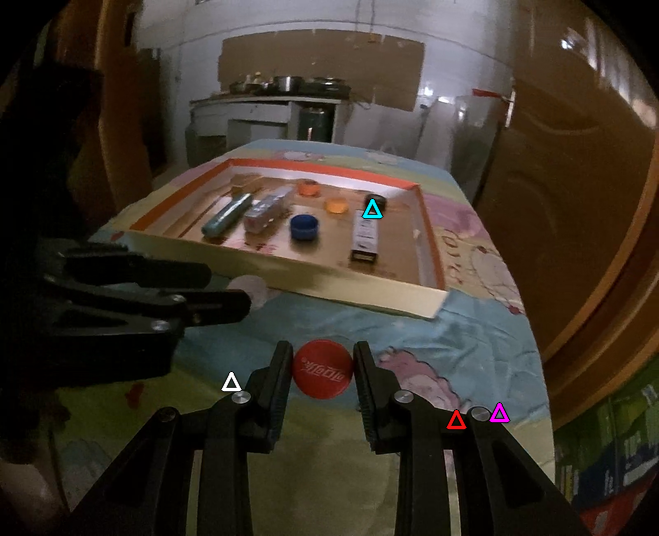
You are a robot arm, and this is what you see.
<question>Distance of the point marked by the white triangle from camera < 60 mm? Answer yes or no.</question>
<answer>no</answer>
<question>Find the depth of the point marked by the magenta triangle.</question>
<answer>133 mm</answer>
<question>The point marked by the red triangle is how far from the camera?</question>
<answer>65 mm</answer>
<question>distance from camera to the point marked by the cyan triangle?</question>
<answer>318 mm</answer>
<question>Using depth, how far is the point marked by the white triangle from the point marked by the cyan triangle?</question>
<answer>264 mm</answer>
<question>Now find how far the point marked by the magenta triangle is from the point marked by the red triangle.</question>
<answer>117 mm</answer>
